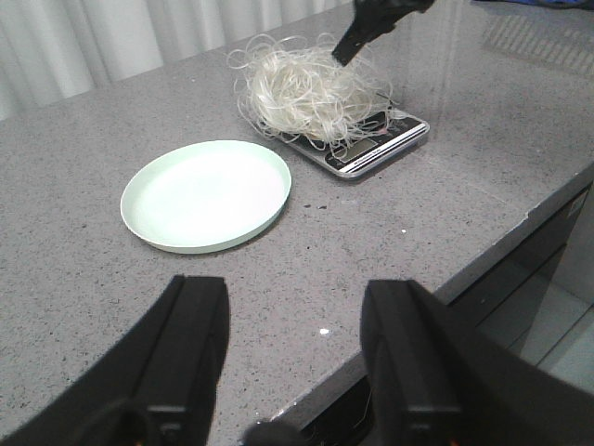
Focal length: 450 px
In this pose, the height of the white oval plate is 0.021 meters.
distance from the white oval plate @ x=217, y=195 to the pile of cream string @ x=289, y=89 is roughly 0.145 meters
